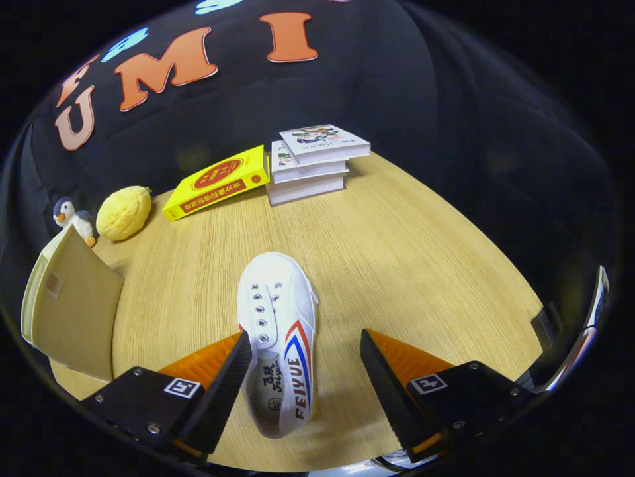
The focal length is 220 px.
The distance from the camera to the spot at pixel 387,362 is 9 centimetres.
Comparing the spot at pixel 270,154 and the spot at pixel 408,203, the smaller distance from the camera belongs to the spot at pixel 408,203.
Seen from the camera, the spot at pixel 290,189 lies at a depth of 40 centimetres.
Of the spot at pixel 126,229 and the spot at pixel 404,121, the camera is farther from the spot at pixel 404,121.
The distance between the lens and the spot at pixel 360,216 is 36 centimetres.
